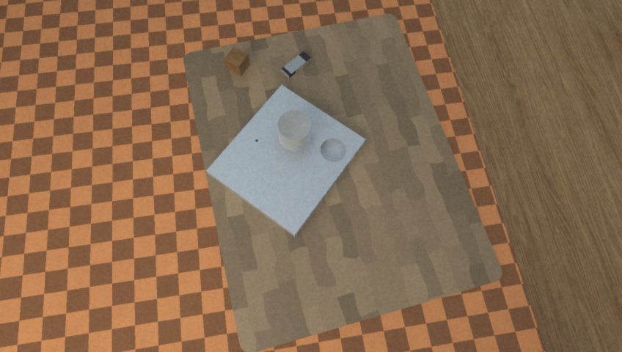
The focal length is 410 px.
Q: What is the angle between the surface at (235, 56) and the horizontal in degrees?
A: 0
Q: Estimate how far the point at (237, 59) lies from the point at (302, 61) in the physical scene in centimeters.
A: 10
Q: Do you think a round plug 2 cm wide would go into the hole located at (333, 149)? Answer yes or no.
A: Yes.
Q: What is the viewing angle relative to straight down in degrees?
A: 20
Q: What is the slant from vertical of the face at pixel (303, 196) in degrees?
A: 90
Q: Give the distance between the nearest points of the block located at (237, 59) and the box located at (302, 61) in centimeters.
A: 5
